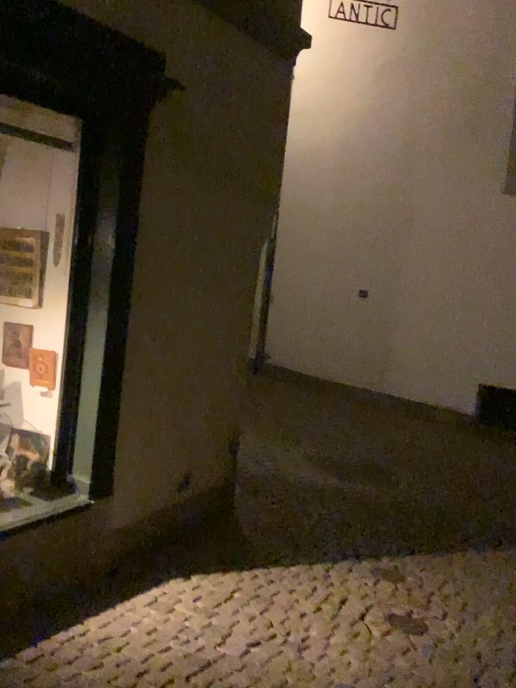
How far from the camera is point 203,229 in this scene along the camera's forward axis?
15.1 feet

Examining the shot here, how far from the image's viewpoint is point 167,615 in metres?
3.78

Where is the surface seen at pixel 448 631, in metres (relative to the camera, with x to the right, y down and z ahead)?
(0.88, 1.33, 3.99)

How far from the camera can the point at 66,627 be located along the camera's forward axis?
3.52 metres

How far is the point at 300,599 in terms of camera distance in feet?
13.6

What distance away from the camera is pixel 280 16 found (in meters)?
4.87

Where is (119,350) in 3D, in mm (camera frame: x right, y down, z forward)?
(-646, 29, 4009)

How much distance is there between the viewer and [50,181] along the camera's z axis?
3.98m

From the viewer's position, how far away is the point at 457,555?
4996 mm

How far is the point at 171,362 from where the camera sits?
4.50 m

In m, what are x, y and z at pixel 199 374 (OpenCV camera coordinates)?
(-0.32, 0.17, 4.74)

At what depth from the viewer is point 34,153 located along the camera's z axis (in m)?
3.99

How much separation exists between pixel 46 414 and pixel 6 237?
2.87 feet

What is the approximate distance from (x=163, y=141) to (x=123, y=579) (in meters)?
2.11
